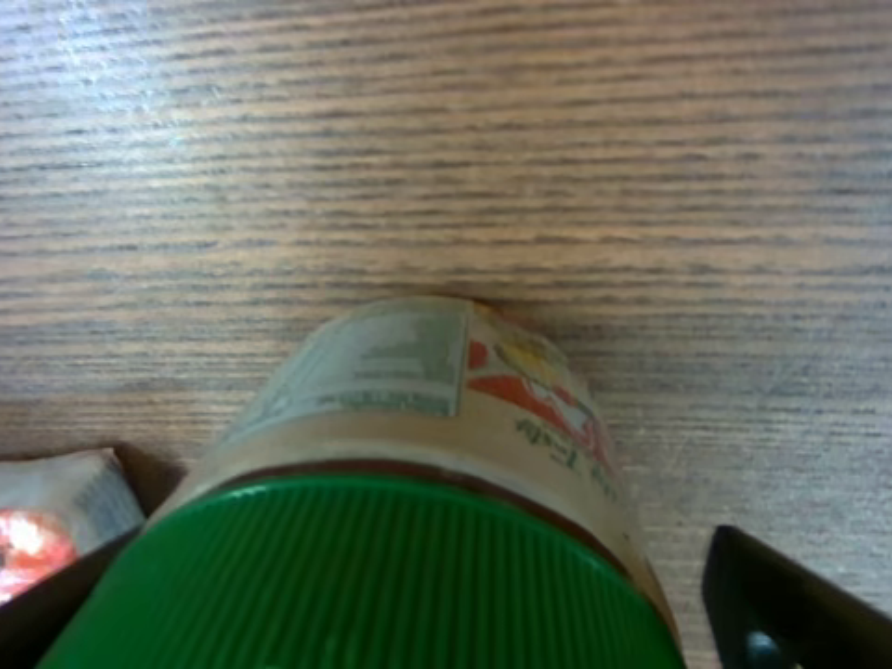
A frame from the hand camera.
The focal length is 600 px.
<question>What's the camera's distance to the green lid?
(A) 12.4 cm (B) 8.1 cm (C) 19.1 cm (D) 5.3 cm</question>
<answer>(D) 5.3 cm</answer>
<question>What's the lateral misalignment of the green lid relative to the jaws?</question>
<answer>left 0.8 cm</answer>
